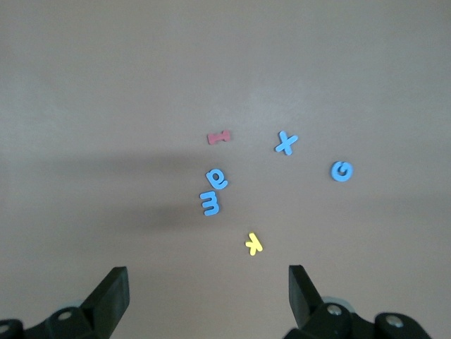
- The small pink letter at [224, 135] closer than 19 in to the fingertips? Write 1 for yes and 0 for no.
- 1
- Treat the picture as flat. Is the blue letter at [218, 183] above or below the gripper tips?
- above
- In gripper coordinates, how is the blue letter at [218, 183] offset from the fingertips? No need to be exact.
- right by 0 in / up by 0 in / forward by 11 in
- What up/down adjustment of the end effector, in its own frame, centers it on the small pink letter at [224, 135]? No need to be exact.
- up by 3 in
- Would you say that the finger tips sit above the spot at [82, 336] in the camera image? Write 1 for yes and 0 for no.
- 1
